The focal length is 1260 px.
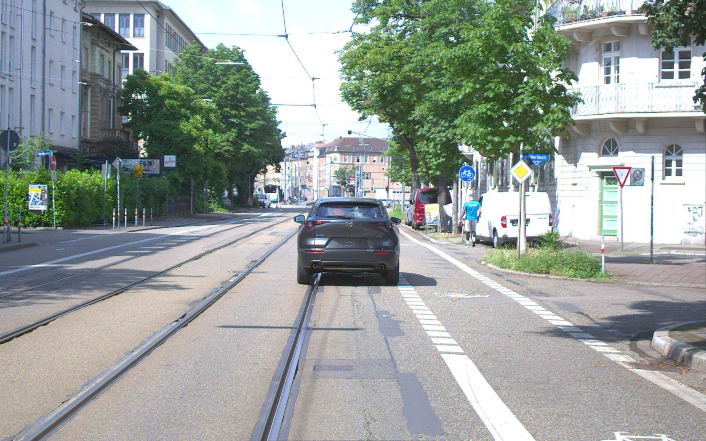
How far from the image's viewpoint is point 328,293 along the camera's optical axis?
20009mm

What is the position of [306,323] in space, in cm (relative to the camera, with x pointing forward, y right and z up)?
(1543, -55, -131)

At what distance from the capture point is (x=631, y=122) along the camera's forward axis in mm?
43694

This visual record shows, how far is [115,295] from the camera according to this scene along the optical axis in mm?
19278

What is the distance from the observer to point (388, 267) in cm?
2101

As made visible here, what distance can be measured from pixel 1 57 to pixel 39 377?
53767 mm

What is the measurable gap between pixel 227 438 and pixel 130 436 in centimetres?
63

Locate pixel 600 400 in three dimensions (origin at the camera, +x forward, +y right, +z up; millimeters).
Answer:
(10024, 1989, -1459)

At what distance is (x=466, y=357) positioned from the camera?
12340 mm

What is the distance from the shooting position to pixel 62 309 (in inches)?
654

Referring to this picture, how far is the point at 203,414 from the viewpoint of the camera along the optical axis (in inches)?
348

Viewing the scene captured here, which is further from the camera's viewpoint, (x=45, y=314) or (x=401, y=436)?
(x=45, y=314)

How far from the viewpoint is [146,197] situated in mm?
68201

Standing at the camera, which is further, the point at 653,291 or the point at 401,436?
the point at 653,291

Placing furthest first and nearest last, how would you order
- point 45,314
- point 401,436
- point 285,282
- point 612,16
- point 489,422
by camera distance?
point 612,16 → point 285,282 → point 45,314 → point 489,422 → point 401,436

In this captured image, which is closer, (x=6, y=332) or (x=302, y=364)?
(x=302, y=364)

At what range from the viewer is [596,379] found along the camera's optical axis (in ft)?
37.2

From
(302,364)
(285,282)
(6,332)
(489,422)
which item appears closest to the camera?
(489,422)

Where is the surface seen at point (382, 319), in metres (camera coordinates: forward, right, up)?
(16.12, 0.41, -1.31)

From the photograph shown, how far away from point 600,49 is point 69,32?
132 feet

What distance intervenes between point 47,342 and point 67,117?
64.8m

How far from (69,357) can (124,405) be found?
2514mm

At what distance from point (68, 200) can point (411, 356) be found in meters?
41.3
